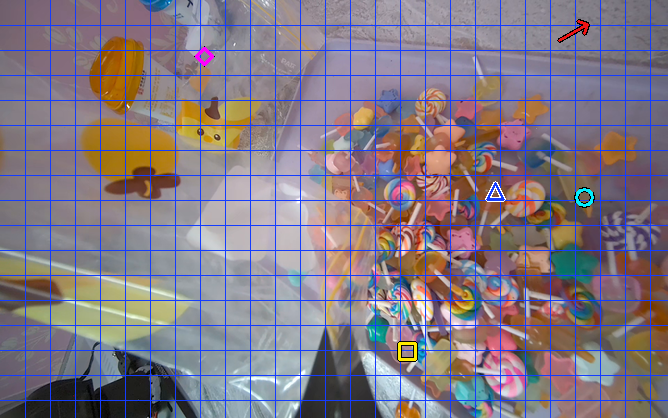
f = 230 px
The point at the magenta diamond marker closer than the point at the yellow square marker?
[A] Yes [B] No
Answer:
B
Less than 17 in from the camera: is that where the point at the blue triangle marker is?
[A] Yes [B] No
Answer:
A
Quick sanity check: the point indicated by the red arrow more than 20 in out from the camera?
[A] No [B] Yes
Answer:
A
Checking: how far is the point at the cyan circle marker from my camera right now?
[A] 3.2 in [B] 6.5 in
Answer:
B
